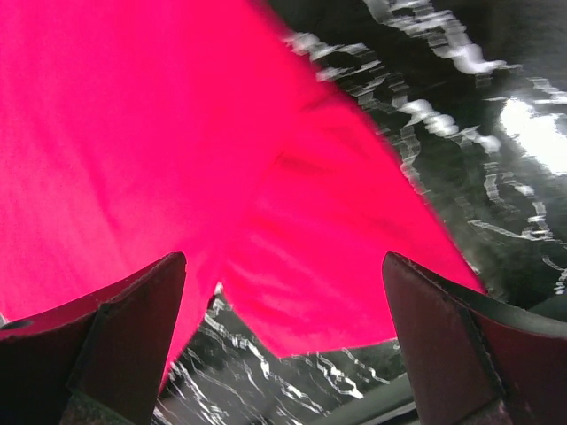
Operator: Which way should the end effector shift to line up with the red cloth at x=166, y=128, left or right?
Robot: From what I can see, left.
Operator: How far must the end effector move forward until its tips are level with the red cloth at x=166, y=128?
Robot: Looks like 0.143 m.
